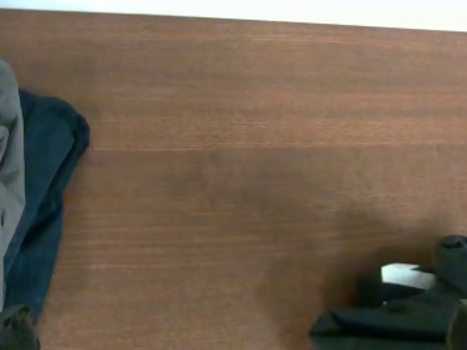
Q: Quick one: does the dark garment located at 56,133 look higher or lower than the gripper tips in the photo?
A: Higher.
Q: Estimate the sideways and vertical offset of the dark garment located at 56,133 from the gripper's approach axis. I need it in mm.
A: Left 146 mm, down 43 mm.
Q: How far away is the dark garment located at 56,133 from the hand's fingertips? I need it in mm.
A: Approximately 282 mm.
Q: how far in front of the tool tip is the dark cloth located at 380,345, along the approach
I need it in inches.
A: Approximately 5.8 in.
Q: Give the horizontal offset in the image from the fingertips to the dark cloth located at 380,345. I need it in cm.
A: Right 9.7 cm.
